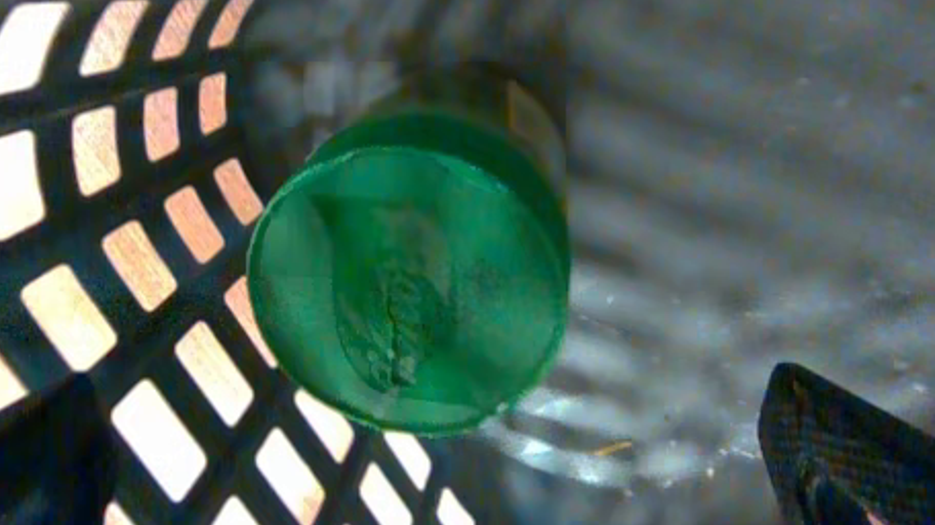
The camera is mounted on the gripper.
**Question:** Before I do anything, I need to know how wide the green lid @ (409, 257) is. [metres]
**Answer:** I'd estimate 0.068 metres.

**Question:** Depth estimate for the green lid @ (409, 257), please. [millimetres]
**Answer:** Depth: 130 millimetres.

